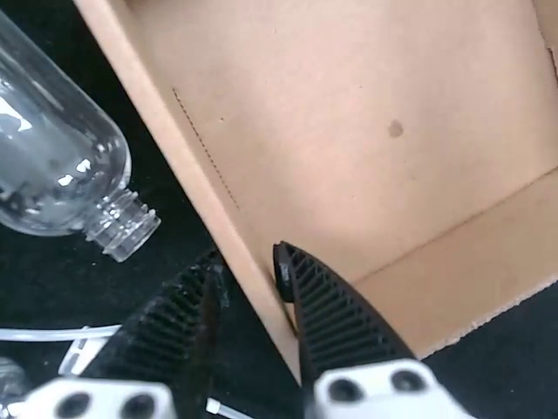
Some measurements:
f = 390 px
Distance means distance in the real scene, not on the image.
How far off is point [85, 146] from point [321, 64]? About 0.088 m.
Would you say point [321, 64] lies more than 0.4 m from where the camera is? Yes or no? No.
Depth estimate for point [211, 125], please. About 0.147 m.
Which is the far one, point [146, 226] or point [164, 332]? Point [146, 226].
